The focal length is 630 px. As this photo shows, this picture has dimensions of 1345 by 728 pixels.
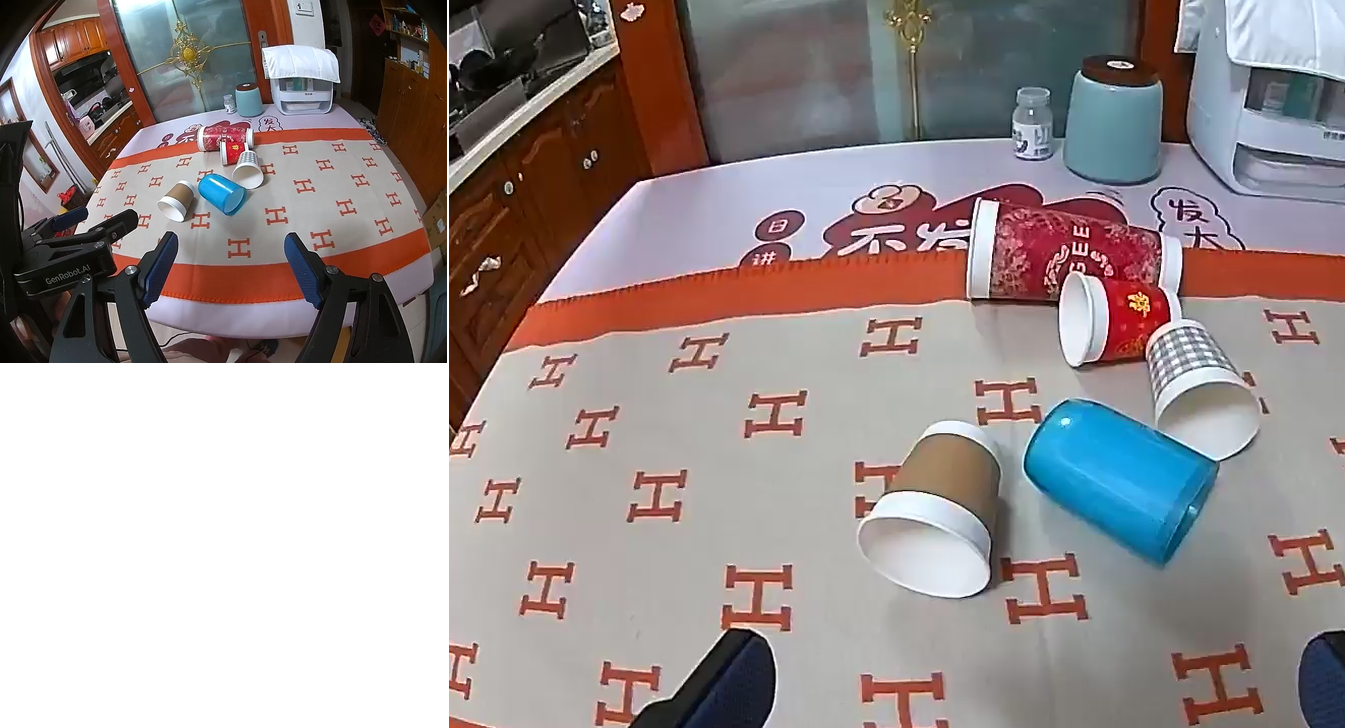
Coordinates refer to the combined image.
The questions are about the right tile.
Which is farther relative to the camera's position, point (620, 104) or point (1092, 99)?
point (620, 104)

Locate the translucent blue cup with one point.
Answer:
(1120,480)

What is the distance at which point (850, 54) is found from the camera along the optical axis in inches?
31.68

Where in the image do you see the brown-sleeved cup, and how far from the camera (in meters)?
(932, 509), 0.322 meters

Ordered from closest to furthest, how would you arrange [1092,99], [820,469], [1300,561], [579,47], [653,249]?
[1300,561]
[820,469]
[1092,99]
[653,249]
[579,47]

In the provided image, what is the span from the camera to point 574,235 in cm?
182.8

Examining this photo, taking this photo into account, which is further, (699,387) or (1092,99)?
(1092,99)

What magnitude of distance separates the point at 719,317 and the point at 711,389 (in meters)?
0.097

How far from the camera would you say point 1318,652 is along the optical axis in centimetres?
8.7

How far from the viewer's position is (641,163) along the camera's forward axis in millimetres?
2236

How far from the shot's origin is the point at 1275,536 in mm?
342

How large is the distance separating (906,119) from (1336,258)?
605 millimetres

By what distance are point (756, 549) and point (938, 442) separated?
0.143 meters

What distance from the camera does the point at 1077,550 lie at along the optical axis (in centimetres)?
36.1

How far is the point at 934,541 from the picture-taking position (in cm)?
37.7

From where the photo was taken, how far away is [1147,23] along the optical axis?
69.6cm

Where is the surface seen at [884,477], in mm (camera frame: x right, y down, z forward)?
(-10, 77, 424)

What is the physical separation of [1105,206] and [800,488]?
45.8 cm

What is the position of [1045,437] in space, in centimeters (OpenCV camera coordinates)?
(8.9, 4.4, 36.5)
